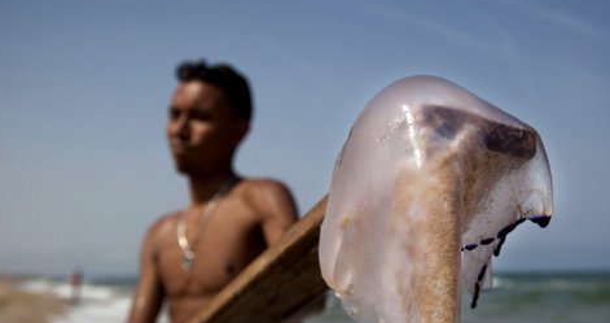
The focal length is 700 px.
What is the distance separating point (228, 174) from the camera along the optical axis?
2.79m

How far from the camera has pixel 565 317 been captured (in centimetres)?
1661

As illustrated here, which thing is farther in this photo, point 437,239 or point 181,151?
point 181,151

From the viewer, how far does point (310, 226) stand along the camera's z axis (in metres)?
1.20

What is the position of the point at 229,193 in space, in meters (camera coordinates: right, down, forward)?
(-0.29, 0.12, 2.70)

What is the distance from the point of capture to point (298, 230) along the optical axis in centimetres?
126

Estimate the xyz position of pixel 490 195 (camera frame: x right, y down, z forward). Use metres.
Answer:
(0.22, 0.04, 0.85)

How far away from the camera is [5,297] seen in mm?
25730

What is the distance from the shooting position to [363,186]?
2.74ft

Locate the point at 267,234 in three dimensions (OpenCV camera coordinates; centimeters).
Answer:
(-13, 25, 245)

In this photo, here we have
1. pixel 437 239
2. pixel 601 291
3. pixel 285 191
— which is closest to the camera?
pixel 437 239

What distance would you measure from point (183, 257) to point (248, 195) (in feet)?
1.27

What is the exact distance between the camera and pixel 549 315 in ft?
55.8

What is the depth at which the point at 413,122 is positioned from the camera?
82cm

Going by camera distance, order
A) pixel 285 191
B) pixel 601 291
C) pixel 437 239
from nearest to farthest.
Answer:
pixel 437 239
pixel 285 191
pixel 601 291

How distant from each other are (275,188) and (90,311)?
801 inches

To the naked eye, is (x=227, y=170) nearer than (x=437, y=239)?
No

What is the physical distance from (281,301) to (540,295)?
2532 centimetres

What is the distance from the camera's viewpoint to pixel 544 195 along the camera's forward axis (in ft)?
2.80

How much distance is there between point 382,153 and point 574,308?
20146mm

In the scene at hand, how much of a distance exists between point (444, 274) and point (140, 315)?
230 centimetres

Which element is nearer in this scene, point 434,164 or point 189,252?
point 434,164

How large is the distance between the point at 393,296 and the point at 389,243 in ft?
0.20
